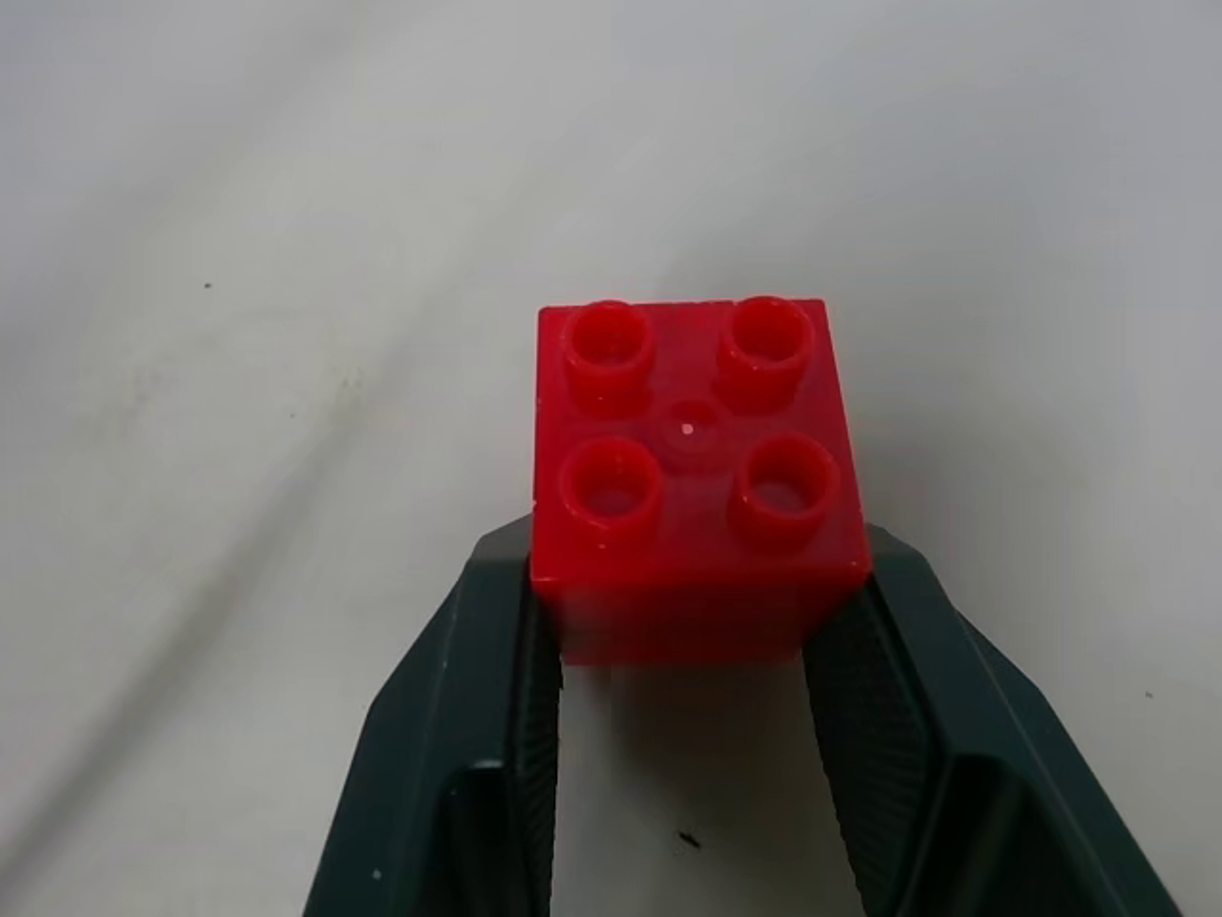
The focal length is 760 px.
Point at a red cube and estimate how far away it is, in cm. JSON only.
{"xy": [697, 535], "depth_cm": 7.0}
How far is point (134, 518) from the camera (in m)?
0.115
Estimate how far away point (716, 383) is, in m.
0.078
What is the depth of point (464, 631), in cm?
6.7
